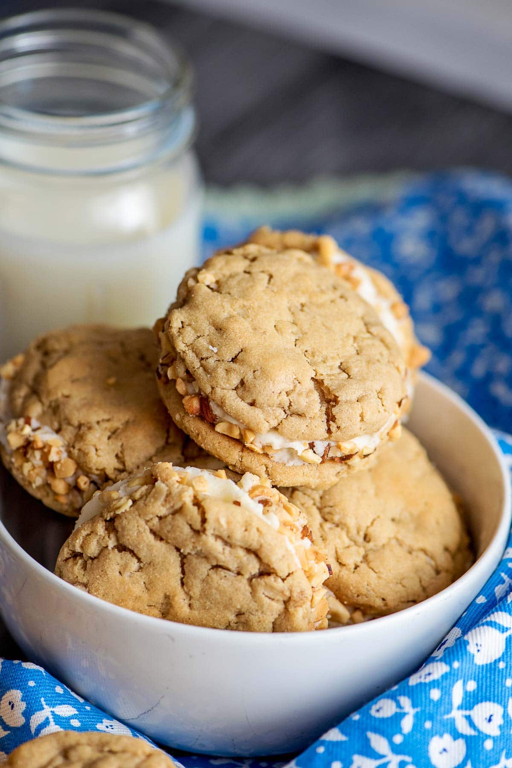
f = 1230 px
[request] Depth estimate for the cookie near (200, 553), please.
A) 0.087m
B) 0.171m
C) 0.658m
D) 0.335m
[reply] D) 0.335m
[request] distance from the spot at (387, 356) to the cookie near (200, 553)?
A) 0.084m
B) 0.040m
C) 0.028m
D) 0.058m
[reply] A) 0.084m
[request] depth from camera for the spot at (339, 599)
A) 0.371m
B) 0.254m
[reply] A) 0.371m
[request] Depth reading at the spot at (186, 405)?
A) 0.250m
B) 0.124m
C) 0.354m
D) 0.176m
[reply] C) 0.354m
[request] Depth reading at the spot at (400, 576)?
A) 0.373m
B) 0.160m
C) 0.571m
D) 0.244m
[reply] A) 0.373m
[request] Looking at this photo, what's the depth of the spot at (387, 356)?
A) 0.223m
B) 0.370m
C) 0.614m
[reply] B) 0.370m
